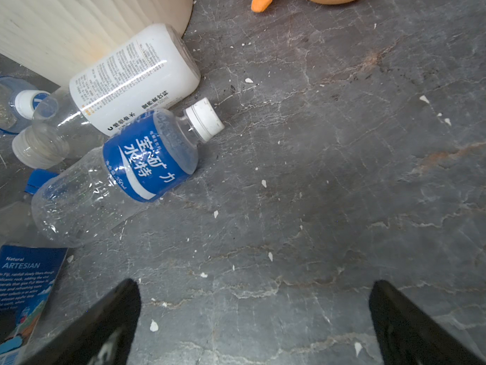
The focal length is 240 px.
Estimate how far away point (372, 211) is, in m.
0.184
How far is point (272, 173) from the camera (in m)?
0.212
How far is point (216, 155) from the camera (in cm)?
23.1
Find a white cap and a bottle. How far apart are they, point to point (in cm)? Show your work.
White cap: pixel (206, 123), depth ~ 20.1 cm
Bottle: pixel (148, 76), depth ~ 20.7 cm
Difference across the image ~ 6.5 cm
Depth difference = 20.7 - 20.1 = 0.6 cm
Total distance = sqrt(difference across the image**2 + depth difference**2) = sqrt(6.5**2 + 0.6**2) = 6.5 cm
